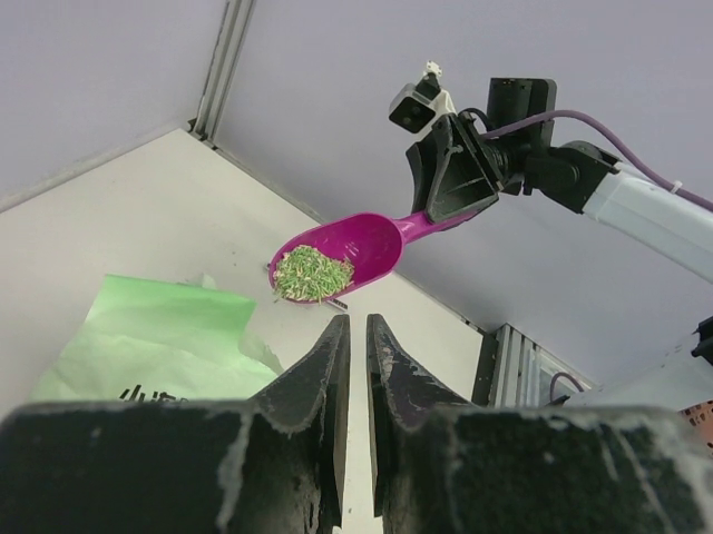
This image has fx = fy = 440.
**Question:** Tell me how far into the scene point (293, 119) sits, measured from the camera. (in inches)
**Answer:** 31.8 in

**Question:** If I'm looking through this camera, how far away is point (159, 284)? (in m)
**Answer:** 0.267 m

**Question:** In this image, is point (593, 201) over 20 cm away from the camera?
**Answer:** yes

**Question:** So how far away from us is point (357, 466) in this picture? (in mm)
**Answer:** 558 mm

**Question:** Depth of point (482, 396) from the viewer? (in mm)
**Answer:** 757 mm

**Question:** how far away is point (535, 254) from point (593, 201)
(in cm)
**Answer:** 36.2 cm

